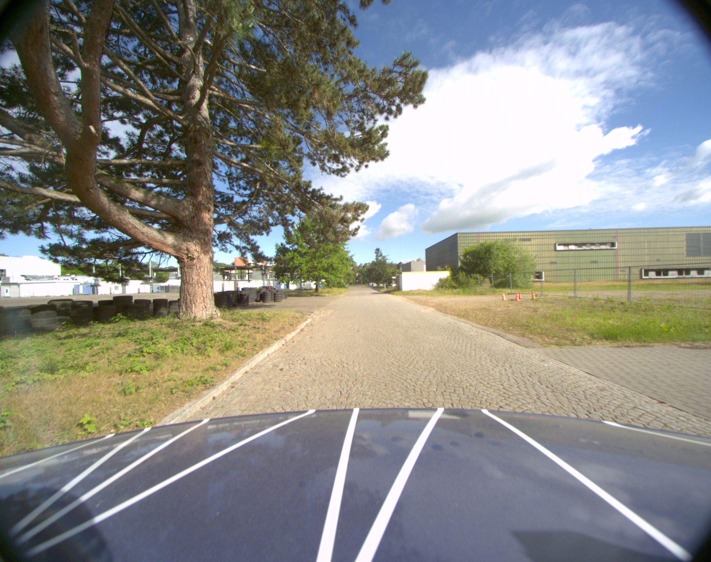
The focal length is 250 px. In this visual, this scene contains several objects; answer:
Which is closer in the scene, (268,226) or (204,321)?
(204,321)

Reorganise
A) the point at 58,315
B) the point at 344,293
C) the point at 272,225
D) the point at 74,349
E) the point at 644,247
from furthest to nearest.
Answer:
1. the point at 644,247
2. the point at 344,293
3. the point at 272,225
4. the point at 58,315
5. the point at 74,349

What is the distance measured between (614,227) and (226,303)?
211 ft

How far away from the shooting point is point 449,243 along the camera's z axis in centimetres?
5132

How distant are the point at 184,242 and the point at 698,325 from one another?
47.8 ft

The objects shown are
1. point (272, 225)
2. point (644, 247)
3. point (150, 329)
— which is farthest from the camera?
point (644, 247)

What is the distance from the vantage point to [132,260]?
11961 mm

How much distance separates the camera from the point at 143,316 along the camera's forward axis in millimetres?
11432

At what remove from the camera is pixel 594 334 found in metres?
6.89

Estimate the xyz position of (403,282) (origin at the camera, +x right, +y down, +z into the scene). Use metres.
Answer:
(6.12, -0.12, 32.58)

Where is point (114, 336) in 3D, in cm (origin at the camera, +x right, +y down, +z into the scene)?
(-621, 136, 641)

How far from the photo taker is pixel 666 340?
5.74m

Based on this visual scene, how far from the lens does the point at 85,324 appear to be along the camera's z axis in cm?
983

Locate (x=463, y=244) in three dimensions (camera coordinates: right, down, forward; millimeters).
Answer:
(19834, -7304, 46392)

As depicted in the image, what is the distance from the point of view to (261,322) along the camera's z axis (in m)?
8.65

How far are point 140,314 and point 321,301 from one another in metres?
13.2

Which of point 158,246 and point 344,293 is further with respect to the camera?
point 344,293

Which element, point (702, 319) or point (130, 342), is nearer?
point (130, 342)

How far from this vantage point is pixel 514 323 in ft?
30.4

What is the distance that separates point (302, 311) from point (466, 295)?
17.1 meters

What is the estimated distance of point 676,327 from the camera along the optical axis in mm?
6599

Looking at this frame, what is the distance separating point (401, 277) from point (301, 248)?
1348 cm

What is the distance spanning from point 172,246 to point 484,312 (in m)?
12.9
